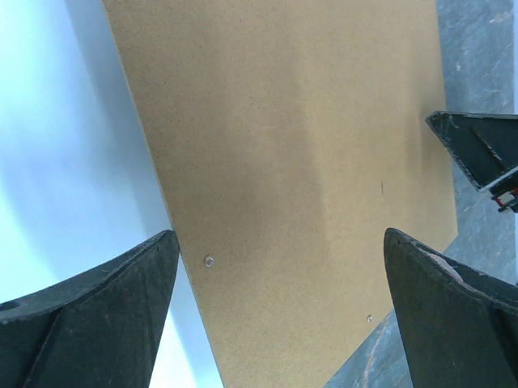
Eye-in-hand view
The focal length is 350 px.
**Question:** How far must the jaws travel forward to reach the level of the cardboard board at pixel [288, 92]?
**Answer:** about 95 millimeters

